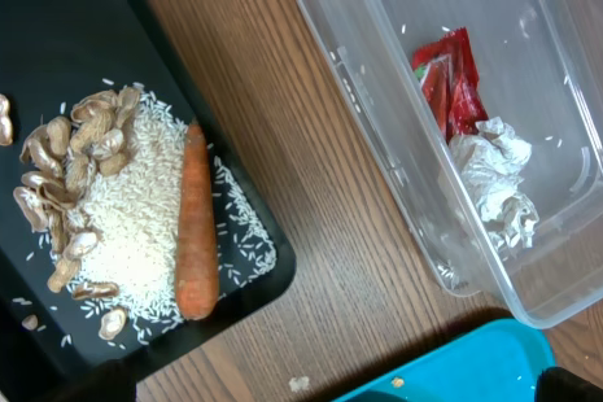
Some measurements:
Suppose someone rolled the red wrapper directly at the carrot. Would it head toward the left or right of the photo?

Left.

A sideways reach starts at the carrot and ends at the red wrapper. Which image direction is that, left or right?

Right.

